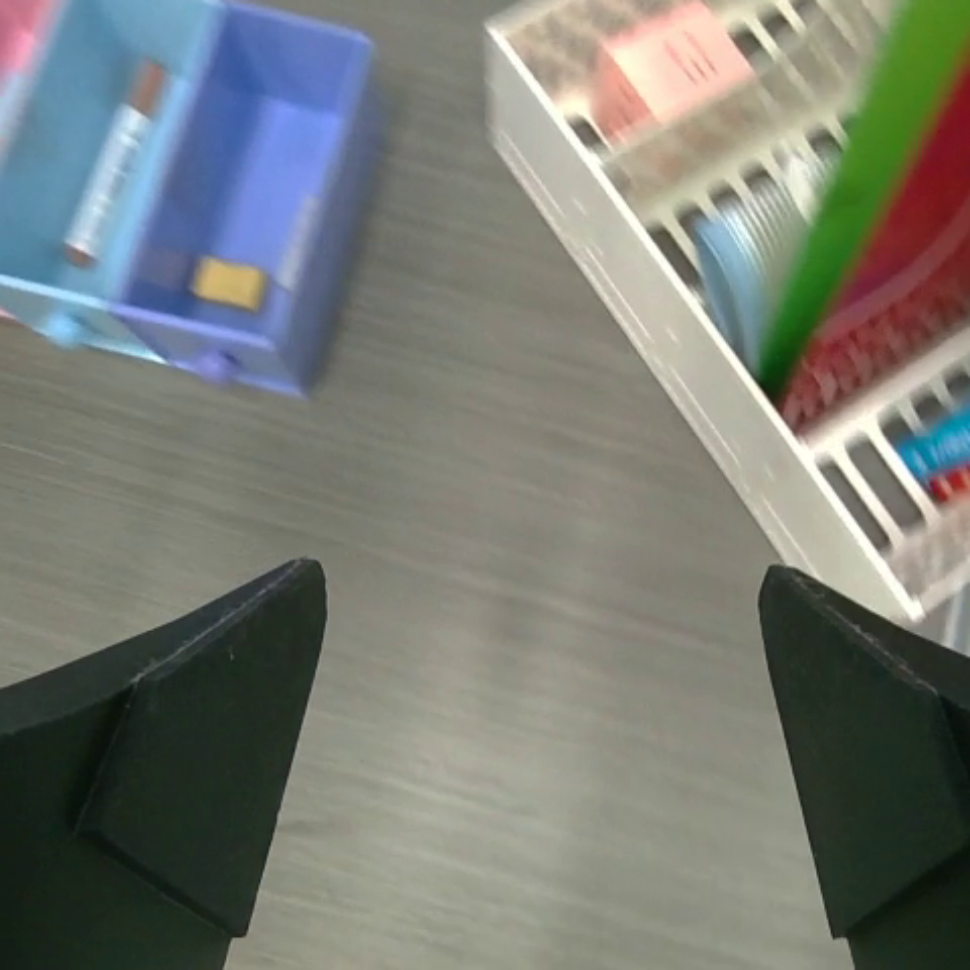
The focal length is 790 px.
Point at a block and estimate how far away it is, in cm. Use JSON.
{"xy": [677, 59], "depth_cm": 39.4}
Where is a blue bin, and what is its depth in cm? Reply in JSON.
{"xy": [5, 247], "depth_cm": 37.3}
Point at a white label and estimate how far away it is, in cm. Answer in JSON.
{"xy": [116, 162], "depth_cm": 42.3}
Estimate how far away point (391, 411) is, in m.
0.42
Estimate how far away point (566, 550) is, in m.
0.41
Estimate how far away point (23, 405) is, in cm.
41.0
